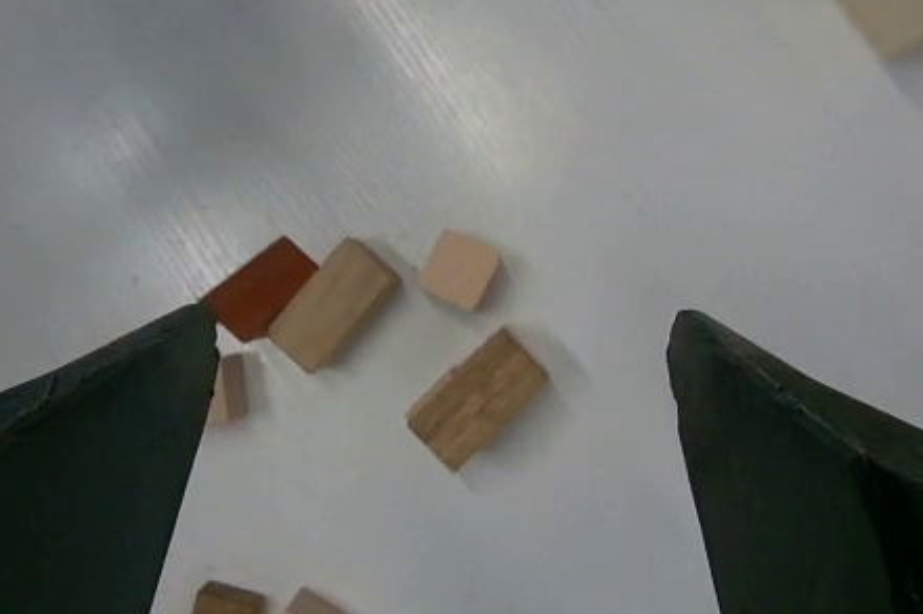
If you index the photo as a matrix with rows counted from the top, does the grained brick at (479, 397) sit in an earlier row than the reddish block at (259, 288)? no
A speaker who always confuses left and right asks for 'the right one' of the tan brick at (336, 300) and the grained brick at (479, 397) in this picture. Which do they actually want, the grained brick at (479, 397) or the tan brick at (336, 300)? the tan brick
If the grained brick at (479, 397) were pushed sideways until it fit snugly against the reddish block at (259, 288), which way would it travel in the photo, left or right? left
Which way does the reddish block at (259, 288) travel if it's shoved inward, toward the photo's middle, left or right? right
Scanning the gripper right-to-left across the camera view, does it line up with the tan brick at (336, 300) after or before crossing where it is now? after
